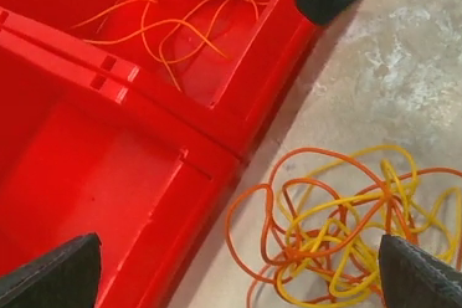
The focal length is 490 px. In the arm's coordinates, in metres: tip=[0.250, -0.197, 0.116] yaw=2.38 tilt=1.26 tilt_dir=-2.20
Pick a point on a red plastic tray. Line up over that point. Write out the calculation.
Red plastic tray: at (18, 153)
Where the gripper would land: (323, 293)
Error right in the image ≈ -0.205 m
Error up in the image ≈ 0.104 m
Image right, in the arm's axes = (cos(yaw), sin(yaw)) = (cos(2.38), sin(2.38)) = (-0.724, 0.690)
Image up, in the arm's axes = (-sin(yaw), cos(yaw)) = (-0.690, -0.724)
Move = error right × image right + error up × image up = -0.205 × (-0.724, 0.690) + 0.104 × (-0.690, -0.724) = (0.077, -0.217) m
New position = tip + move = (0.250, -0.197) + (0.077, -0.217) = (0.327, -0.414) m
Distance to move = √(0.077² + (-0.217)²) = 0.230 m
Already lined up (within 0.02 m)? 0.230 ≥ 0.02, so no
